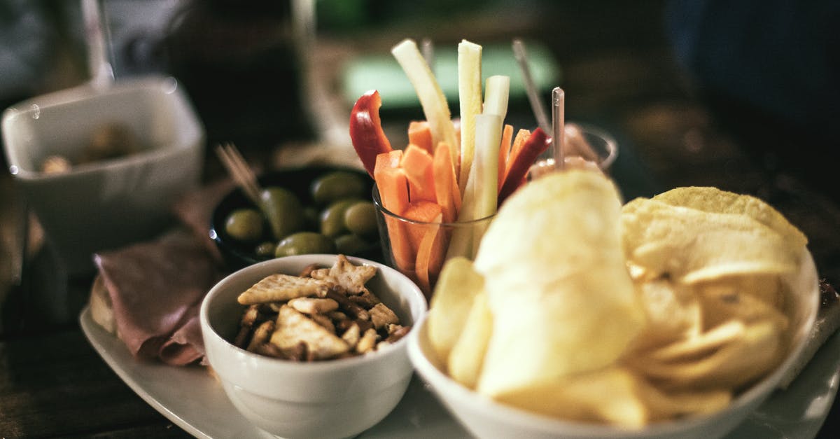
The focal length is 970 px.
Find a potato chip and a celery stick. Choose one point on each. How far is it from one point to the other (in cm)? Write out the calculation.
Potato chip: pixel (555, 281), depth ~ 30.1 cm
Celery stick: pixel (467, 103), depth ~ 39.5 cm
Offset across the image ~ 7.0 cm
Depth offset = 39.5 - 30.1 = 9.4 cm
Distance = sqrt(offset across the image**2 + depth offset**2) = sqrt(7.0**2 + 9.4**2) = 11.7 cm
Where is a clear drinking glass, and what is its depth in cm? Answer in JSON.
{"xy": [425, 243], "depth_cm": 38.3}
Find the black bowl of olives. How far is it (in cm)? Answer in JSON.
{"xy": [299, 217], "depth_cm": 47.5}
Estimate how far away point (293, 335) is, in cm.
35.3
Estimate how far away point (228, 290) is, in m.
0.383
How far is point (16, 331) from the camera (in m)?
0.448
